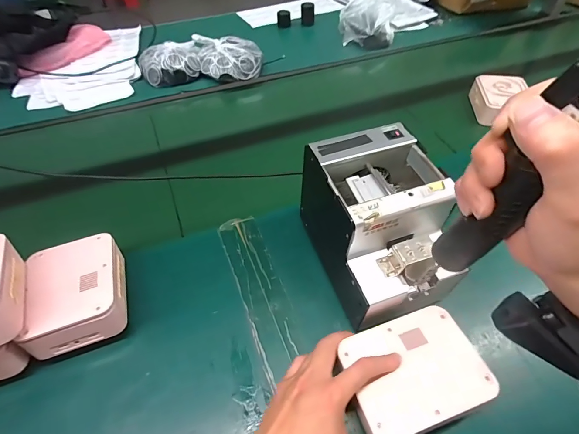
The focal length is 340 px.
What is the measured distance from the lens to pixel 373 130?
0.399 metres

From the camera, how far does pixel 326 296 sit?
0.429 m

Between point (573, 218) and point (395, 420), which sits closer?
point (573, 218)

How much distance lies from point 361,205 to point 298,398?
184mm

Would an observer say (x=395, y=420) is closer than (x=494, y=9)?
Yes

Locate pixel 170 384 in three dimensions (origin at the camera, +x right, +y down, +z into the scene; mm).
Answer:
(-128, 181, 365)

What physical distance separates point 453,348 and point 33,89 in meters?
0.929

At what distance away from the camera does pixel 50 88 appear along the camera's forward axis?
0.741 m

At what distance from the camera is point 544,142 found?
157 millimetres

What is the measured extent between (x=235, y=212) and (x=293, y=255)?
123 mm

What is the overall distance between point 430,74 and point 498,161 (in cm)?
114.7

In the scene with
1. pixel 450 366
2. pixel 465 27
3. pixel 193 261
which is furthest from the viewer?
pixel 465 27

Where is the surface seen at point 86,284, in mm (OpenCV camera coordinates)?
(-225, 75, 375)

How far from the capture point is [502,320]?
0.830ft

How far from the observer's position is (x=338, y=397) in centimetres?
29.4

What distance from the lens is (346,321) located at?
41.1 centimetres

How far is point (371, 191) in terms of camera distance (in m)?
0.370

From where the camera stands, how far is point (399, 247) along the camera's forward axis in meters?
0.354

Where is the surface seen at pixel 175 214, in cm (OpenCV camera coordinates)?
(-17.9, -0.4, 53.2)

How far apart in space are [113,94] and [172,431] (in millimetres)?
670

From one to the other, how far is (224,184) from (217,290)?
0.634ft

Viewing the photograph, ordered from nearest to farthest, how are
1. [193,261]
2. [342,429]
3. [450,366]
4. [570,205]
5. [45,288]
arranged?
[570,205], [342,429], [450,366], [45,288], [193,261]

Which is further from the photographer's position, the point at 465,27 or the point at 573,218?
the point at 465,27
